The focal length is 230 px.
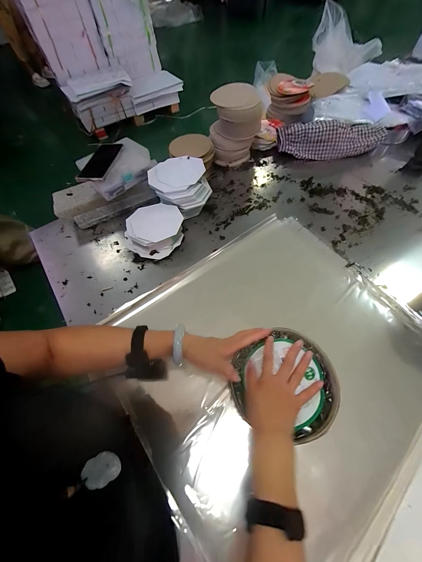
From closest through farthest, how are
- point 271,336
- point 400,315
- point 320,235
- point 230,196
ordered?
1. point 271,336
2. point 400,315
3. point 320,235
4. point 230,196

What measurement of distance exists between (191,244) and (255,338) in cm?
36.4

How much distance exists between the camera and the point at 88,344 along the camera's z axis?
37.0 cm

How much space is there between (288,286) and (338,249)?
21.2 centimetres

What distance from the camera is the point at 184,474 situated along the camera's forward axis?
0.393 metres

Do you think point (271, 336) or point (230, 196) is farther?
point (230, 196)

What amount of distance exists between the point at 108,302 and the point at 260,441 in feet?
1.502

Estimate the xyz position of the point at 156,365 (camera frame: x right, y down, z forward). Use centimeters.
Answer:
(-10.3, 16.0, 42.4)

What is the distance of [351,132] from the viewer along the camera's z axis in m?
0.786

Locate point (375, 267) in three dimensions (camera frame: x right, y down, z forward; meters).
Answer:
(0.431, -0.035, 0.591)

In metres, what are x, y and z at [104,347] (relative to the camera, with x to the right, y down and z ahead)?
(-0.177, 0.111, 0.375)

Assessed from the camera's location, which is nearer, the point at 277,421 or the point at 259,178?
the point at 277,421

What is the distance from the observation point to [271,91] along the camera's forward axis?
87.1 cm

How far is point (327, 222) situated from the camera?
0.672 meters

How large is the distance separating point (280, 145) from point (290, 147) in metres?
0.034

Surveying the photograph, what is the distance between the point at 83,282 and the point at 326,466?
2.205 ft

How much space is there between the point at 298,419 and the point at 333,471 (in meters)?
0.105

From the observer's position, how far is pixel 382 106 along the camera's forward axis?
2.748 feet

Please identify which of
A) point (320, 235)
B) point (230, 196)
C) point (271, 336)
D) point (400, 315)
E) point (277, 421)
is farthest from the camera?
point (230, 196)

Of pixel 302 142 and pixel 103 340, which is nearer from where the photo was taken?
pixel 103 340

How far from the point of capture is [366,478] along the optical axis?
360mm

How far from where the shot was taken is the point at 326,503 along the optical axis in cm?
35.7

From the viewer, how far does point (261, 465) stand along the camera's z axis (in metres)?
0.309
